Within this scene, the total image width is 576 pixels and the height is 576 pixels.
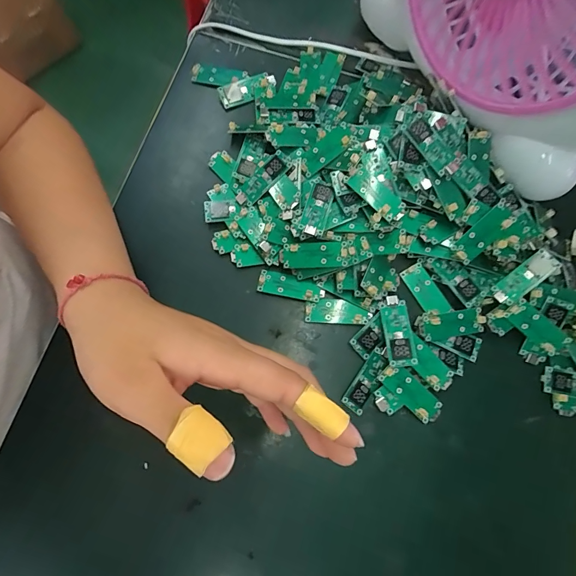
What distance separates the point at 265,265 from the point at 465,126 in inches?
7.22

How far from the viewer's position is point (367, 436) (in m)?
0.26

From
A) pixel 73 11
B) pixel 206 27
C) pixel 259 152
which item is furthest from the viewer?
pixel 73 11

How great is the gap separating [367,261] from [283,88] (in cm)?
17.5

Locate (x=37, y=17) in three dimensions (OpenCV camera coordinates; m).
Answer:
(-0.708, -0.767, 1.035)

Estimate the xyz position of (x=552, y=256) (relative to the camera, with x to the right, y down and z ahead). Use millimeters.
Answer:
(196, -24, 272)

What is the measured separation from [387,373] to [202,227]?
18.1cm

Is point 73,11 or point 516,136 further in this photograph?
point 73,11

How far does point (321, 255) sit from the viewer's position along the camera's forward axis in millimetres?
273

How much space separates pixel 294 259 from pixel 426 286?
10.6 cm

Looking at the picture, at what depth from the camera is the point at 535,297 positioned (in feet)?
0.89

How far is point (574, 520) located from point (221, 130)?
396 millimetres

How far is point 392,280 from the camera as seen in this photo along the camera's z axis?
0.929 ft

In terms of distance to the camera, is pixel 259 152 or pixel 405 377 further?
pixel 259 152

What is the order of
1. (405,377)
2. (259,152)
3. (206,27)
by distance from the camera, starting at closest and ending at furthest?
(405,377)
(259,152)
(206,27)

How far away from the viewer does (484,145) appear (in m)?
0.27

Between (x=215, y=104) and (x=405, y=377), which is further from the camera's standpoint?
(x=215, y=104)

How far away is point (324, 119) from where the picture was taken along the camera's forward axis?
0.32 meters

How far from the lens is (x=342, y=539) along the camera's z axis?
0.24 meters

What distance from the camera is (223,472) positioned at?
0.14 metres

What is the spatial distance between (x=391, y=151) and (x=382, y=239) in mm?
69

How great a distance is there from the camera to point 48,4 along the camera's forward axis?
1.03 metres

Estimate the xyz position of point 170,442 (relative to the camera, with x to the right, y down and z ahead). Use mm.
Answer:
(-47, 62, 147)
